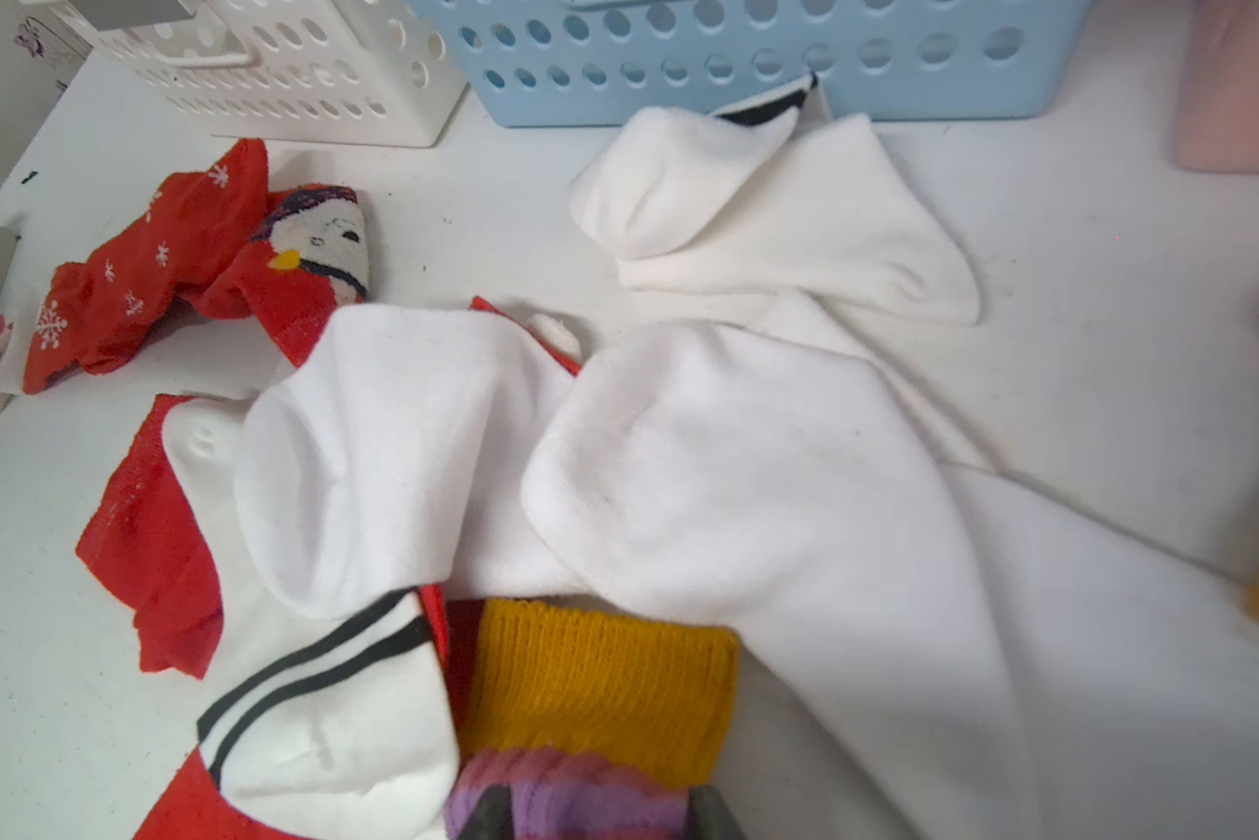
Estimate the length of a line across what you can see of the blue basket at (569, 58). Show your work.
True span ≈ 18.6 cm
Opposite edges: (455, 58), (1068, 58)
Span in pixels = 1068 − 455 = 613 px
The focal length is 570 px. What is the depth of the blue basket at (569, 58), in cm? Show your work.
Depth = focal length × true span / span in pixels = 570 × 18.6 / 613 = 17.3 cm
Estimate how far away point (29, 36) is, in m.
0.48
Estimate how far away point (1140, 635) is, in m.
0.11
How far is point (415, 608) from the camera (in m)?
0.14
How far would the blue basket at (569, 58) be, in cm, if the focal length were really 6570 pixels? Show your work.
Depth = focal length × true span / span in pixels = 6570 × 18.6 / 613 = 199.4 cm
